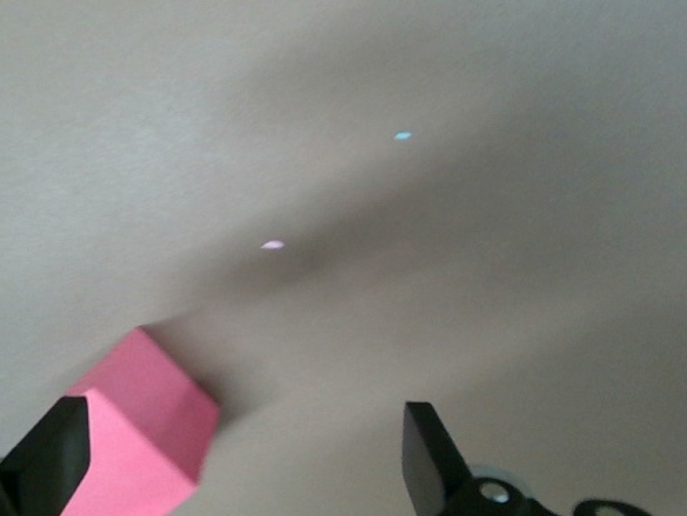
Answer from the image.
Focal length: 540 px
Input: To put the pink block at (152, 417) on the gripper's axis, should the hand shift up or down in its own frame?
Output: Down.
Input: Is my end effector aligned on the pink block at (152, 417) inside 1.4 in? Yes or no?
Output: no
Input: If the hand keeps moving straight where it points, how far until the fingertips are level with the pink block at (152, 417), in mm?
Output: About 57 mm.
